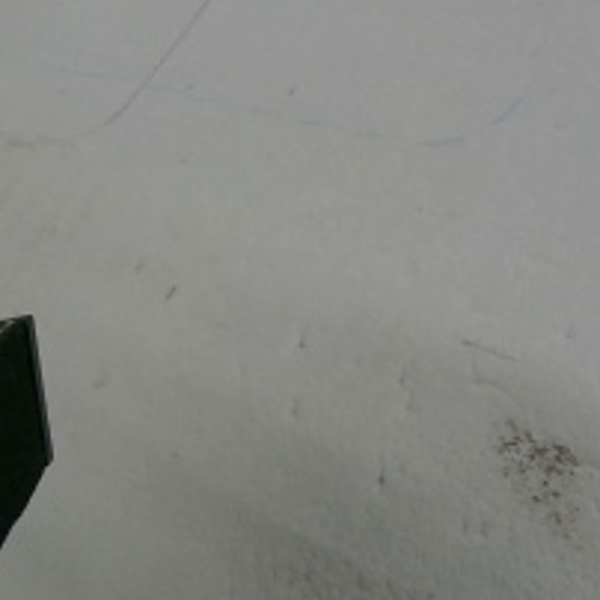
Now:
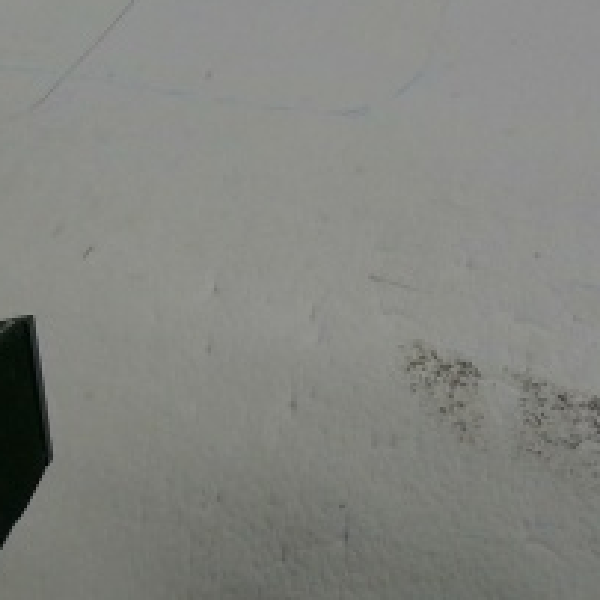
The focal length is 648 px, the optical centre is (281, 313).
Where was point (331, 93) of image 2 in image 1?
[423, 118]
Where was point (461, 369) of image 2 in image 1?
[557, 454]
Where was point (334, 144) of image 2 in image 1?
[426, 180]
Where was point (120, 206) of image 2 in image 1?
[202, 242]
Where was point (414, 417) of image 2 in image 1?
[506, 504]
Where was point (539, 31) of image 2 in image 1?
out of view
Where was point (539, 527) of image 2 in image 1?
out of view
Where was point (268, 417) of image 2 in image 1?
[356, 492]
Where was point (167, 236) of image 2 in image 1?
[252, 279]
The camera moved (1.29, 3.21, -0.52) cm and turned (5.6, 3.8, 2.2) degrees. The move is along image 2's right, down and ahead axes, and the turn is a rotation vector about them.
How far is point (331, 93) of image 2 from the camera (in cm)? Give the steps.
In image 1: (423, 118)
Lens distortion: small
With the camera's turn undone = (423, 118) rotated by (-5.6, -3.8, -2.2) degrees = (370, 183)
Parallax in y = 183 - 93 = 90 px
Pixels from centre = 183 - 313 = -130 px
Depth = (focal length × move down - pixels from centre × move ahead) / parallax = (648 × 3.21 - (-130) × (-0.52)) / 90 = (2080.08 - 67.6) / 90 = 2012.48 / 90 = 22.4 cm
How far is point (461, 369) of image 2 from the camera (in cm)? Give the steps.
In image 1: (557, 454)
Lens distortion: small
With the camera's turn undone = (557, 454) rotated by (-5.6, -3.8, -2.2) degrees = (520, 507)
Parallax in y = 507 - 369 = 138 px
Pixels from centre = 507 - 313 = 194 px
Depth = (focal length × move down - pixels from centre × move ahead) / parallax = (648 × 3.21 - 194 × (-0.52)) / 138 = (2080.08 - (-100.88)) / 138 = 2180.96 / 138 = 15.8 cm
